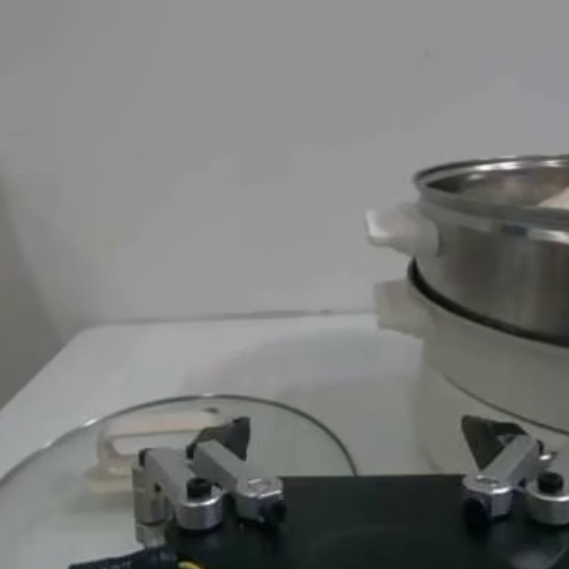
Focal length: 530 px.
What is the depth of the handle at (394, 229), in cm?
35.6
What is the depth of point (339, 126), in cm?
64.2
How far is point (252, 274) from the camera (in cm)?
70.9
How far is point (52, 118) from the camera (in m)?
0.638
